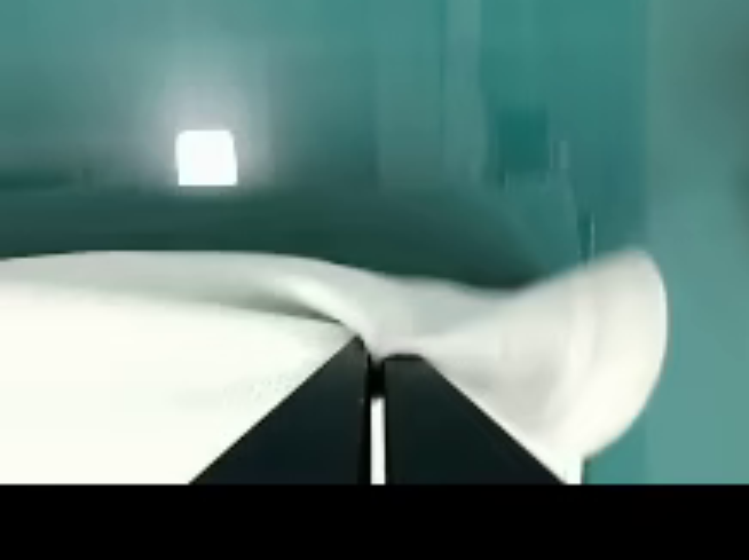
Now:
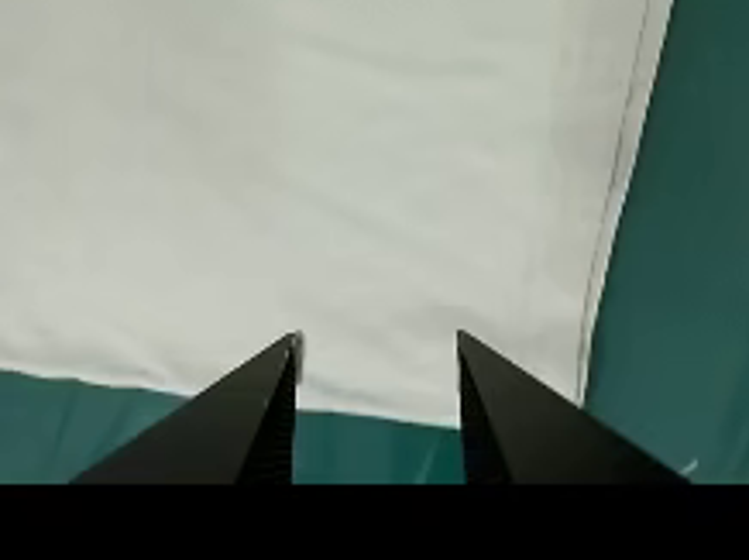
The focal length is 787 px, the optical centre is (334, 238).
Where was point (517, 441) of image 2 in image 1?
on the gripper
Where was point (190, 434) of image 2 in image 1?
on the gripper
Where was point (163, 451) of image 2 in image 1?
on the gripper
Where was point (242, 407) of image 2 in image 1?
on the gripper
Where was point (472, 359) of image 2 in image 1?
on the gripper
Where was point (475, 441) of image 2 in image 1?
on the gripper
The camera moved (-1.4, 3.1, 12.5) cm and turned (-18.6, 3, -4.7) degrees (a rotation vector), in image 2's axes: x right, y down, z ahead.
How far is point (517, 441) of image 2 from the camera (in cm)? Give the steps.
Same point in image 1: it moves with the camera, so can't triangulate
Depth ≈ 11.7 cm
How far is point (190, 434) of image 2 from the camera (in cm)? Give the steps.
Same point in image 1: it moves with the camera, so can't triangulate
Depth ≈ 11.7 cm
